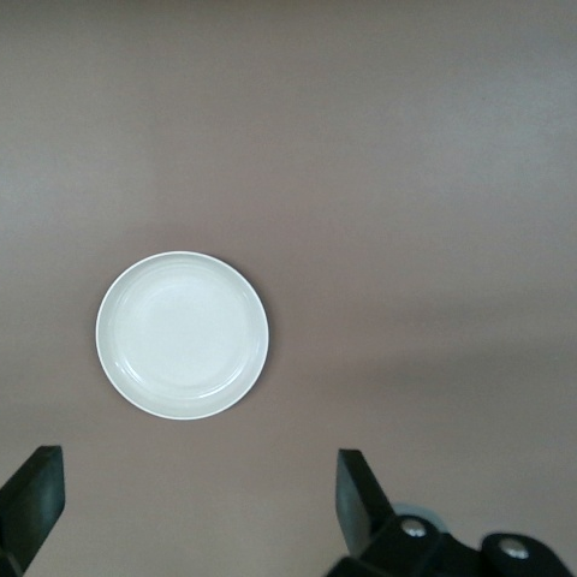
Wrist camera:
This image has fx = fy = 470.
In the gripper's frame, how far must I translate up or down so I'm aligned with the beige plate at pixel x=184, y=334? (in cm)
down: 3.9 centimetres

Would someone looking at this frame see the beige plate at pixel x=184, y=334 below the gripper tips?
no

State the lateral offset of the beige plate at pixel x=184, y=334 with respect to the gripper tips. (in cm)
left: 4.6 centimetres

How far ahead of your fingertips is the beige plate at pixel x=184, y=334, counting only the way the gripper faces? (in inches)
15.4 inches

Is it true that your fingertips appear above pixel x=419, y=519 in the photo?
yes

